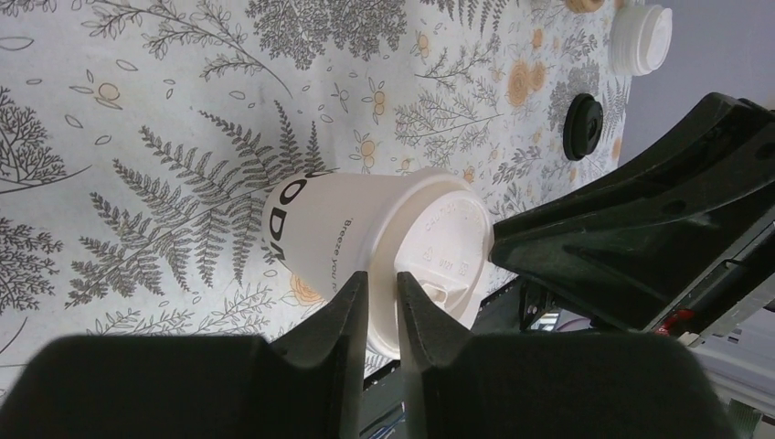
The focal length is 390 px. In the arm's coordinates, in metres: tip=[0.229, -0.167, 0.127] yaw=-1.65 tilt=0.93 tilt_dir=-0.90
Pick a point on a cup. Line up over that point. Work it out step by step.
Cup: pixel (380, 224)
Where the gripper would land: (346, 257)
Offset right in the image ~ 0.008 m
Offset up in the image ~ 0.015 m
Image right, in the arm's axes = (cos(yaw), sin(yaw)) = (cos(-1.65), sin(-1.65)) = (-0.079, -0.997)
Image up, in the arm's axes = (-sin(yaw), cos(yaw)) = (0.997, -0.079)
Move = offset right * image right + offset up * image up = 0.008 * (-0.079, -0.997) + 0.015 * (0.997, -0.079) = (0.014, -0.009) m
New position = tip + move = (0.229, -0.167) + (0.014, -0.009) = (0.243, -0.176) m
Distance to move = sqrt(0.014**2 + (-0.009)**2) = 0.017 m
Already lined up (within 0.02 m)? 0.017 < 0.02, so yes
